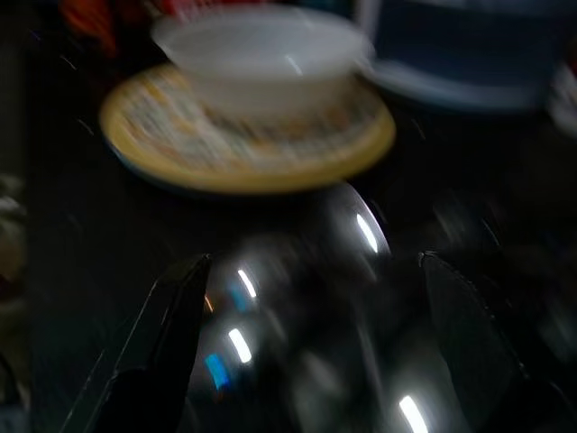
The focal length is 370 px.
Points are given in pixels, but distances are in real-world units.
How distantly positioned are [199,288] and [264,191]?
5.17 inches

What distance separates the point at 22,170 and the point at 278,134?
204 mm

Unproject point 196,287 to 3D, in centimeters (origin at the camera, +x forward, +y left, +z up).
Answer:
(9.3, 2.3, -2.0)

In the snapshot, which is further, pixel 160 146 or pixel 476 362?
pixel 160 146

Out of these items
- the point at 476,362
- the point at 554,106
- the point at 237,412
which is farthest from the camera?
the point at 554,106

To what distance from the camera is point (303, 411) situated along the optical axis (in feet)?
0.466

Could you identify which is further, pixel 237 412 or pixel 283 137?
pixel 283 137

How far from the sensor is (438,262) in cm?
9.9

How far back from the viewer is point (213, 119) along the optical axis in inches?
10.70

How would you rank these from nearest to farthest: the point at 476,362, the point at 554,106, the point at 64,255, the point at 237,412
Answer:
the point at 476,362
the point at 237,412
the point at 64,255
the point at 554,106

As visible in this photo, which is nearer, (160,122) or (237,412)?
(237,412)

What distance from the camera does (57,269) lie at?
8.15 inches

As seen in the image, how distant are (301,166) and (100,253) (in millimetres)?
132

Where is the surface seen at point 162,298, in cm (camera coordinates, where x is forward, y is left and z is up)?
(7.9, 2.8, -1.9)

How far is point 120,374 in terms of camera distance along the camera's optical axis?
0.063 meters

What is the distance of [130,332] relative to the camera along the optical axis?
7.1 cm

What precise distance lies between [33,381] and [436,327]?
17.0 centimetres

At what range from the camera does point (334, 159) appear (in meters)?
0.237

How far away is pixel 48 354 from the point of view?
0.551ft

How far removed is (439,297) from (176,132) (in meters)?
0.220

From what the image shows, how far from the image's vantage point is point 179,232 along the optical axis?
22.4 cm

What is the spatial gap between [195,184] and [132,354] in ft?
0.545

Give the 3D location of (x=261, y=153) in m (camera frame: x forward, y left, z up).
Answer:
(0.239, 0.018, 0.036)
